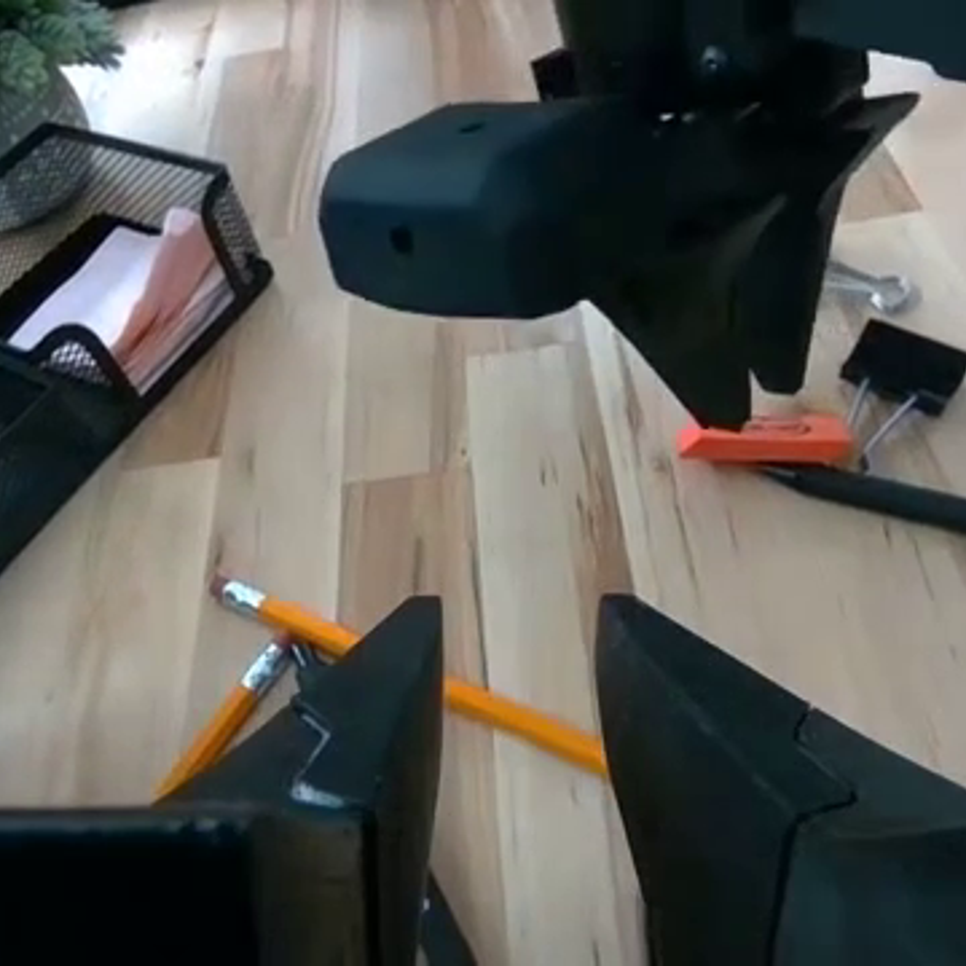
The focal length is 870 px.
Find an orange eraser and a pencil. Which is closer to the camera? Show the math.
Orange eraser: pixel (782, 438), depth ≈ 25.6 cm
Pencil: pixel (500, 712), depth ≈ 23.1 cm
Compare the depths: 23.1 < 25.6
Closer to the camera: pencil
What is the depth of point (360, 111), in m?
0.42
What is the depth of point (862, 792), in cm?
6.0
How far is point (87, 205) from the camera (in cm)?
39.2
